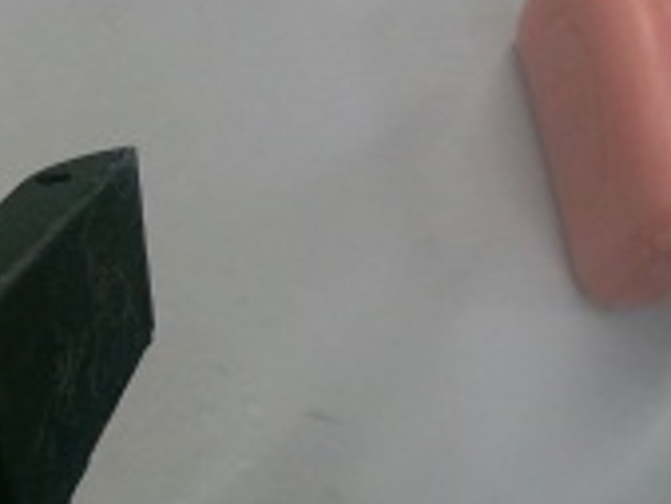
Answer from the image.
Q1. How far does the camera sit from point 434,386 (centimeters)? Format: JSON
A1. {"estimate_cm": 18.5}

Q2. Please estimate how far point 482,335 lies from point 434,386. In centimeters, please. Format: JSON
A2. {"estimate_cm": 1.6}

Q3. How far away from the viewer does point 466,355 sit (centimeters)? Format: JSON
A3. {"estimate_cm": 18.7}

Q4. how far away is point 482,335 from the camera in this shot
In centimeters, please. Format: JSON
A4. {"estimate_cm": 18.9}

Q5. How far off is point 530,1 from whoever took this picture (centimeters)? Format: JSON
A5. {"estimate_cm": 19.5}

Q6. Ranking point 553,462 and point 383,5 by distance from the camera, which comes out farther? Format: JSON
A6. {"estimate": "point 383,5"}

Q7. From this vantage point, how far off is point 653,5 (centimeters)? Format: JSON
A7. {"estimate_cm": 15.5}

